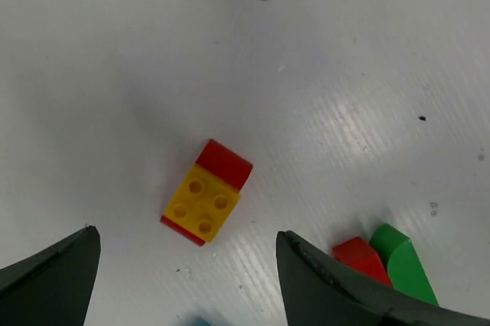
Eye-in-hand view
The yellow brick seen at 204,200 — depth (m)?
0.204 meters.
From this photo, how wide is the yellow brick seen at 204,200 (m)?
That'd be about 0.030 meters.
